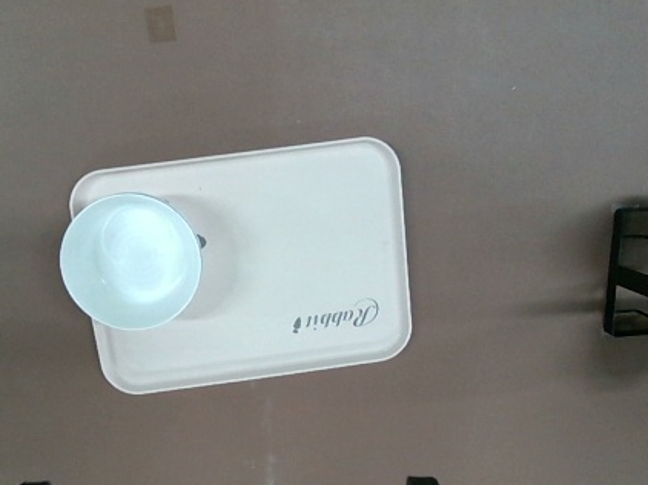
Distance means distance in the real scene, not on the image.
<question>For the log: distance between the spot at pixel (52, 223) and the spot at pixel (621, 347)? Answer in a sentence.</question>
<answer>From the spot at pixel (52, 223) to the spot at pixel (621, 347) it is 588 millimeters.</answer>
<question>For the log: distance between the spot at pixel (221, 321) and the spot at pixel (160, 212)? Answer in a sentence.</question>
<answer>From the spot at pixel (221, 321) to the spot at pixel (160, 212) it is 128 millimeters.</answer>
<question>For the log: distance between the spot at pixel (524, 103) and the spot at pixel (172, 166)? Answer in a sentence.</question>
<answer>From the spot at pixel (524, 103) to the spot at pixel (172, 166) it is 335 millimeters.</answer>
